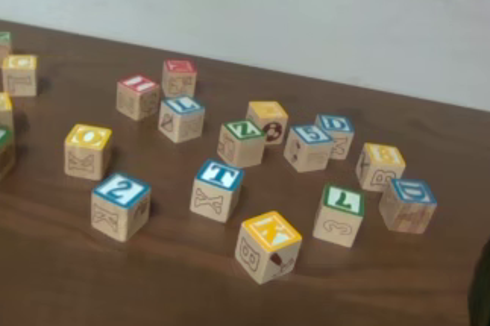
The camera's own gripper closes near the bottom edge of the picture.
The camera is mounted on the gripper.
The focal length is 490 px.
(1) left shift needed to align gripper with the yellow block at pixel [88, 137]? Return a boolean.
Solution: True
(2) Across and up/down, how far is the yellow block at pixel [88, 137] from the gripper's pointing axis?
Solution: Go 10.2 centimeters left and 8.7 centimeters down.
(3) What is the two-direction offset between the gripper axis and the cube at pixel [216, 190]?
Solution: It's 0.4 centimeters left and 11.0 centimeters down in the gripper's frame.
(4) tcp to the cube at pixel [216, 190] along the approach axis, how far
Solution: The cube at pixel [216, 190]: 23.0 centimeters.
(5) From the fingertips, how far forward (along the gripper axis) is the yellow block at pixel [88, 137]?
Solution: 27.0 centimeters more.
